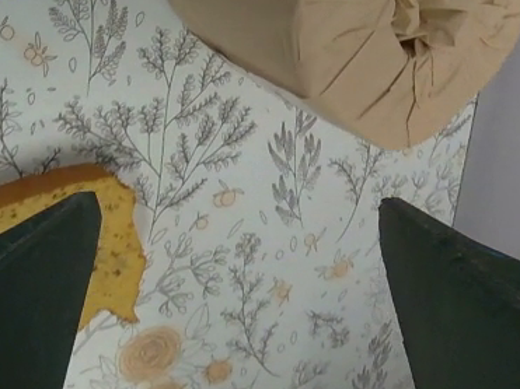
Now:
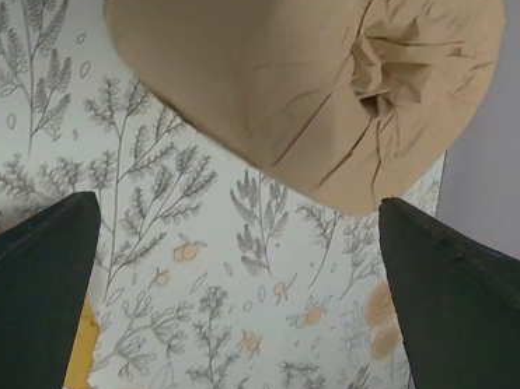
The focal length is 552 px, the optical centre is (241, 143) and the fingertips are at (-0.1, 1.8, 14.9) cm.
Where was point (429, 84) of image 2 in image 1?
[463, 29]
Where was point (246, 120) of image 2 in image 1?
[296, 51]
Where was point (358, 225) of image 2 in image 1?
[386, 184]
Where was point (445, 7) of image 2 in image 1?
out of view
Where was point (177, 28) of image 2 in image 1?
out of view
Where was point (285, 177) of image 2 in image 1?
[328, 107]
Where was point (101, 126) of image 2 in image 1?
[152, 73]
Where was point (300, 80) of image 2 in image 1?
[346, 18]
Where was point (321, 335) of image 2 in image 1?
[347, 288]
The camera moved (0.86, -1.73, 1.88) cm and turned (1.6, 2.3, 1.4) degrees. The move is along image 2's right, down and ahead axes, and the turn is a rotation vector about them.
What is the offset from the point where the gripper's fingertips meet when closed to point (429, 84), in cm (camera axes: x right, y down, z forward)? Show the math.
Same point in image 1: (463, 29)
Lens distortion: small
Without the rotation = (463, 29) rotated by (-1.6, -2.3, -1.4) degrees = (434, 42)
Disparity in y = 42 - 84 = -42 px
Pixels from centre = 42 - 143 = -101 px
Depth = (focal length × move down - pixels from centre × move ahead) / disparity = (552 × (-1.73) - (-101) × 1.88) / (-42) = (-954.96 - (-189.88)) / (-42) = -765.08 / (-42) = 18.2 cm
Right of the camera = (x - centre x) × depth / focal length = (429 - 241) × 18.2 / 552 = 6.2 cm
Down from the camera = (y - centre y) × depth / focal length = (84 - 143) × 18.2 / 552 = -1.9 cm
Offset = (right, down, depth) - fingertips = (6.2, -1.9, 18.2) - (-0.1, 1.8, 14.9) = (6.3, -3.7, 3.3) cm
Would the fingertips close on that exact spot? no
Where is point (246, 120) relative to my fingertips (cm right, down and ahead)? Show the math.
Same point in image 1: (296, 51)
Lens distortion: small
Without the rotation = (296, 51) rotated by (-1.6, -2.3, -1.4) degrees = (271, 66)
Disparity in y = 66 - 120 = -54 px
Pixels from centre = 66 - 143 = -77 px
Depth = (focal length × move down - pixels from centre × move ahead) / disparity = (552 × (-1.73) - (-77) × 1.88) / (-54) = (-954.96 - (-144.76)) / (-54) = -810.2 / (-54) = 15.0 cm
Right of the camera = (x - centre x) × depth / focal length = (246 - 241) × 15.0 / 552 = 0.1 cm
Down from the camera = (y - centre y) × depth / focal length = (120 - 143) × 15.0 / 552 = -0.6 cm
Offset = (right, down, depth) - fingertips = (0.1, -0.6, 15.0) - (-0.1, 1.8, 14.9) = (0.2, -2.4, 0.1) cm
Would the fingertips close on that exact spot? no
